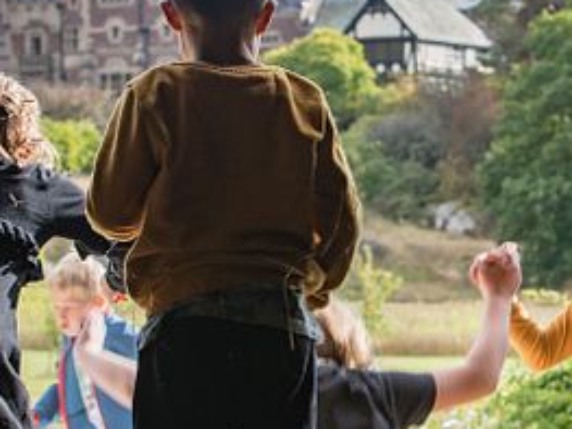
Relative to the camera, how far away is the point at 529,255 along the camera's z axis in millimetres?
13398

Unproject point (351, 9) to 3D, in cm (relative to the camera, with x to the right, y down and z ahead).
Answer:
(46, -144, 1387)

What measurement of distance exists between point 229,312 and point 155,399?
17 centimetres

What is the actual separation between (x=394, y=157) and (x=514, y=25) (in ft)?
5.14

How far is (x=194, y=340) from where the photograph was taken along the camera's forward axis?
2.96 m

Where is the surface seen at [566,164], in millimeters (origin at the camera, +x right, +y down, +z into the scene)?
(1966, -351, 13759)

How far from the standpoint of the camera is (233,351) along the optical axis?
2.96 metres

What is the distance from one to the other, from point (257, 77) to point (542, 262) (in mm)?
10414

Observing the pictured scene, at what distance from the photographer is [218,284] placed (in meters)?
2.97

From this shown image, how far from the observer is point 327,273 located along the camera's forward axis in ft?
10.2

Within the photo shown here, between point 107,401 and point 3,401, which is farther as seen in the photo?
point 107,401

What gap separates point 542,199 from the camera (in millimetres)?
13520

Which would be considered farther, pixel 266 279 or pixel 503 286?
pixel 503 286

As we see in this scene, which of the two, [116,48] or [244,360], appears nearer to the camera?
[244,360]

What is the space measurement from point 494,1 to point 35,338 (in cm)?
454

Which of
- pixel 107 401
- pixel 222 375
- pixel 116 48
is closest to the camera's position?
pixel 222 375

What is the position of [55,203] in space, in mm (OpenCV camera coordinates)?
(-441, -21, 3776)

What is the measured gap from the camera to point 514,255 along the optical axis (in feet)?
13.5

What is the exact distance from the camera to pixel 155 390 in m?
2.98

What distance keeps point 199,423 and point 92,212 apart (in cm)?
36

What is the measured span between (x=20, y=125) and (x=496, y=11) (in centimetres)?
1098

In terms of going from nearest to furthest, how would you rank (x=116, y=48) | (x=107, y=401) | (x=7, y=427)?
(x=7, y=427) < (x=107, y=401) < (x=116, y=48)

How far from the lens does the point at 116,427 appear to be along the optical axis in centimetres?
545
